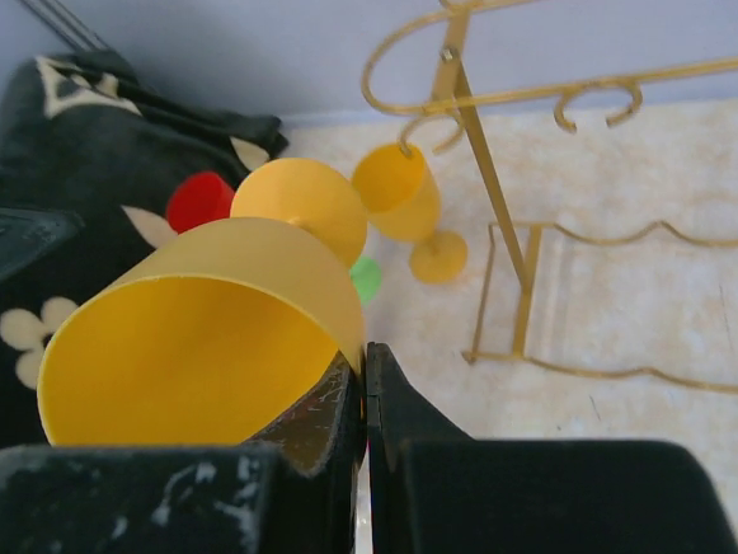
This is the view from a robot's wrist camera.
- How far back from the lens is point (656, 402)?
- 44.2cm.
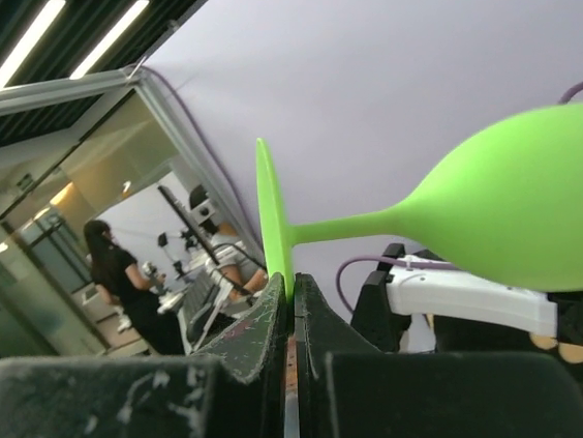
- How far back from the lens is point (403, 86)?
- 73.4cm.
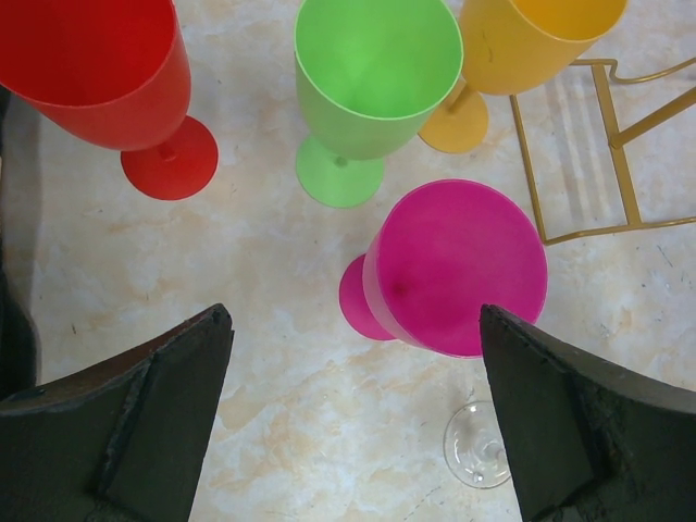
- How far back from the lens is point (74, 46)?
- 22.8cm.
